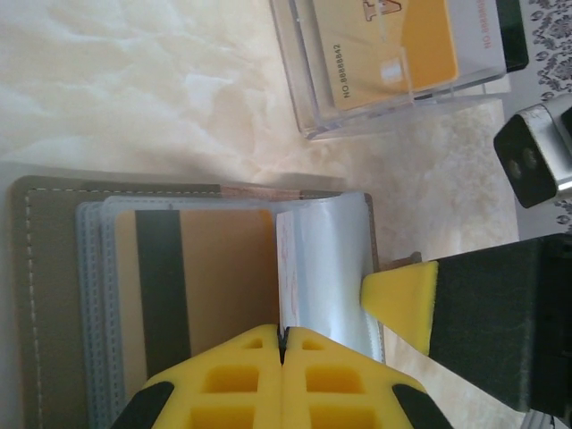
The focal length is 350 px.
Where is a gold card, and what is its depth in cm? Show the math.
Position in the image: (374, 48)
Endpoints: (325, 56), (451, 33)
Size in the image = sqrt((451 - 325)^2 + (56 - 33)^2) = 128 px
True size ≈ 5.5 cm
Distance = focal length * true size / size in the image = 350 * 5.5 / 128 = 15.0 cm
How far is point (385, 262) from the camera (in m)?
0.205
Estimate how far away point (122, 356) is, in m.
0.090
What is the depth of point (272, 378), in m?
0.065
